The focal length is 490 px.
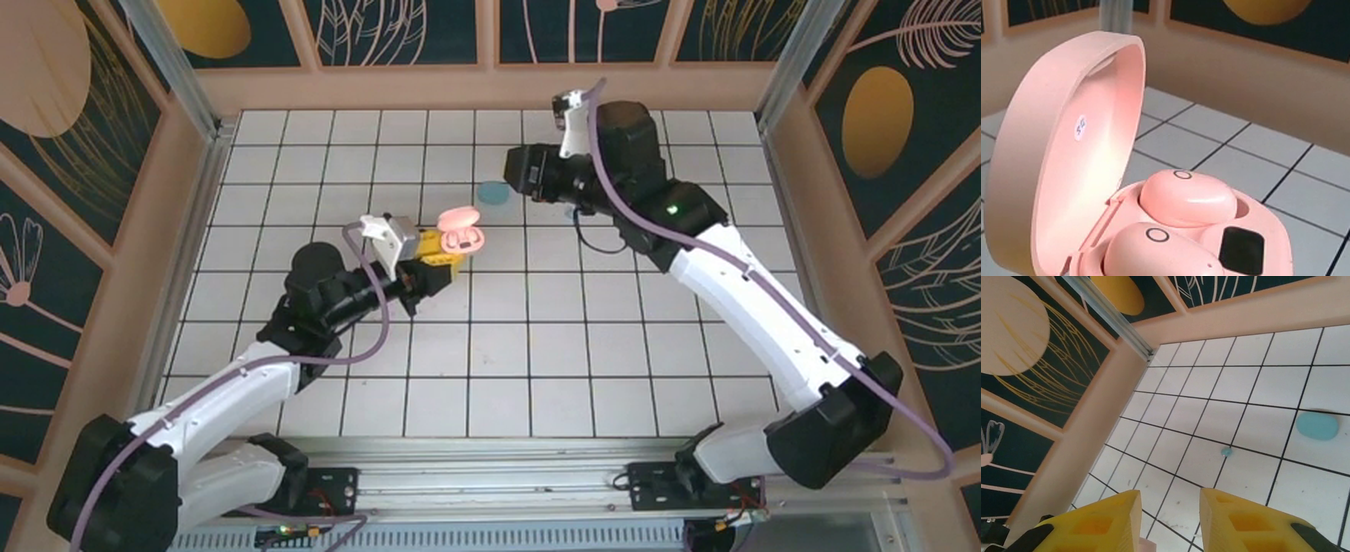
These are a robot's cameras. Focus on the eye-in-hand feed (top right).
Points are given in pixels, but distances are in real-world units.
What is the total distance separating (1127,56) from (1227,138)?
0.61m

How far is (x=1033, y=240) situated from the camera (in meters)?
0.07

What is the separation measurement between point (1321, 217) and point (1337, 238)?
0.117 ft

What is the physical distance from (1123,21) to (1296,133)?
1.197 ft

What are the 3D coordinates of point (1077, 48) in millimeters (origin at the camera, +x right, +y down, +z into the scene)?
(-15, -15, 83)

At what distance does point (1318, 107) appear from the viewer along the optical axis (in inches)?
29.86

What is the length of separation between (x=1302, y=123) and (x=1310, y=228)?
282 mm

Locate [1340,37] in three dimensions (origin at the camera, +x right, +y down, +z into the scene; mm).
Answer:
(255, -146, 709)

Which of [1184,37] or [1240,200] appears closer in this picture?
[1240,200]

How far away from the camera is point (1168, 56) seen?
0.87m

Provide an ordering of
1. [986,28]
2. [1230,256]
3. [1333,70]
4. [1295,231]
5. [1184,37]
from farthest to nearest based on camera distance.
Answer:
[1184,37]
[1333,70]
[986,28]
[1295,231]
[1230,256]

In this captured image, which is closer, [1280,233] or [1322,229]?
[1280,233]

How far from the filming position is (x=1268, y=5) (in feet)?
2.46

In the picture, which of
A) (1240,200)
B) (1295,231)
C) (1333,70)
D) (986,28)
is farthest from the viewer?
(1333,70)

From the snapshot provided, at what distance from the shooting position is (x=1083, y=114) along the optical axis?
0.327 feet

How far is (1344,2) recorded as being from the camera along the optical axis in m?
0.69

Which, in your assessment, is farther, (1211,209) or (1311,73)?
(1311,73)

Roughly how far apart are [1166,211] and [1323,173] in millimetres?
583

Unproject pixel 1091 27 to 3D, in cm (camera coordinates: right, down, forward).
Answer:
(-13.1, -19.5, 86.3)

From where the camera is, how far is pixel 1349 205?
0.58 metres

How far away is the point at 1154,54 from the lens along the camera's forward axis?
2.908 ft

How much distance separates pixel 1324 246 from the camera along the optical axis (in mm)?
509

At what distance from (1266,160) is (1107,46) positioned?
1.948ft
